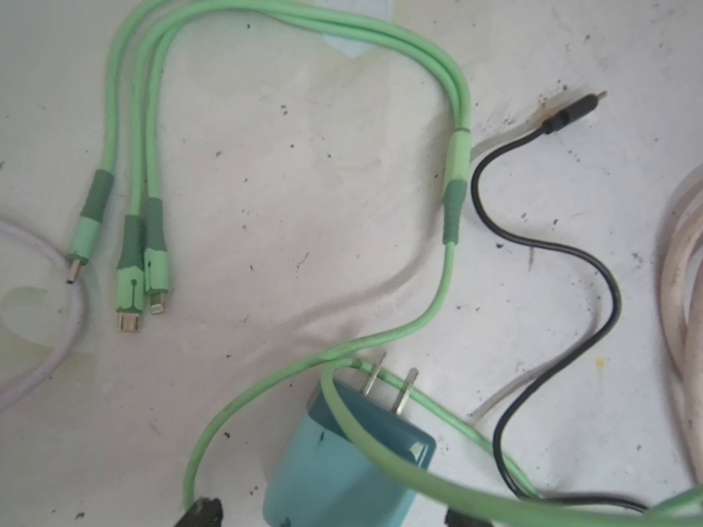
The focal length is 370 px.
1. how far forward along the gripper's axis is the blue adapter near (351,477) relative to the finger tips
1.6 cm
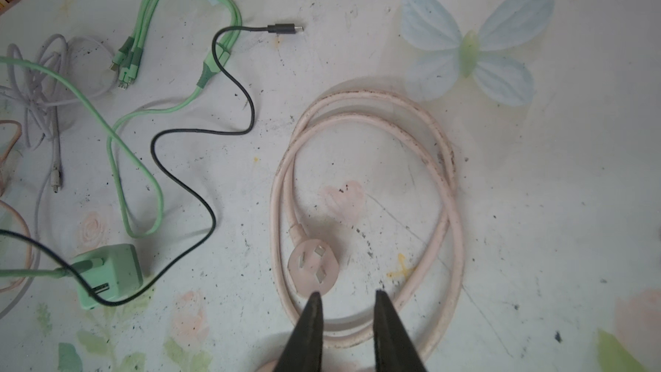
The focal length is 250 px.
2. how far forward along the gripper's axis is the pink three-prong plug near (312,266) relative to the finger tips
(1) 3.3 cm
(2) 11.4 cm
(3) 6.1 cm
(3) 6.1 cm
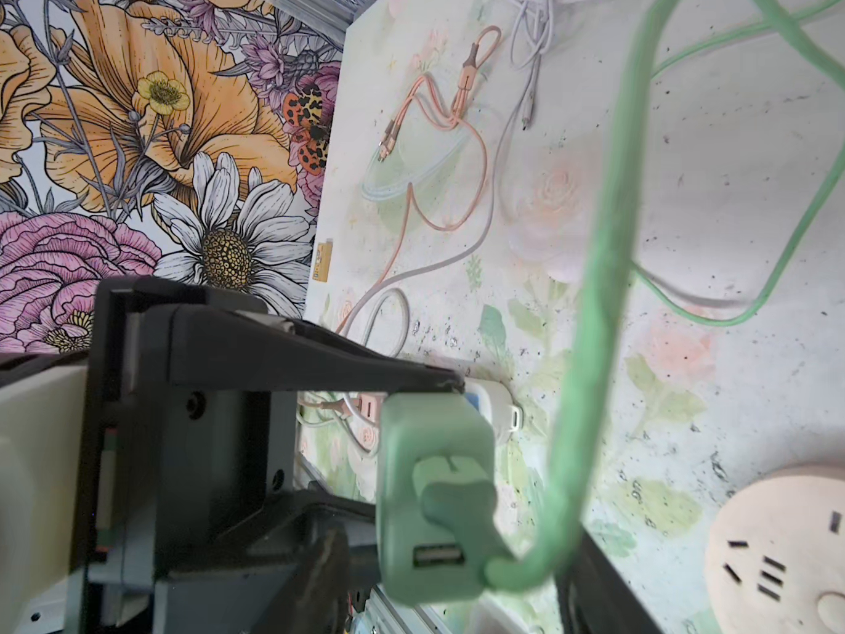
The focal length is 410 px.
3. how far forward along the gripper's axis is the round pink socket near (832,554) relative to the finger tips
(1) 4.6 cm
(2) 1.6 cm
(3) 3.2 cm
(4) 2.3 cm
(1) 4.6 cm
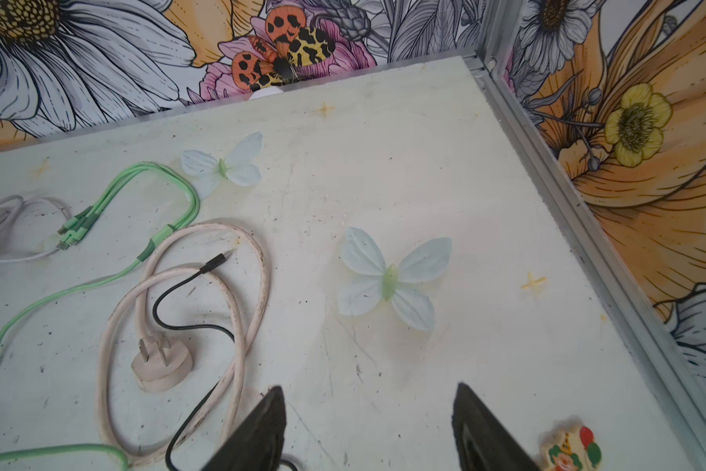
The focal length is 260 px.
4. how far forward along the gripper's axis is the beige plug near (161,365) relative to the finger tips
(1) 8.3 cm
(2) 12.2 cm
(1) 8.3 cm
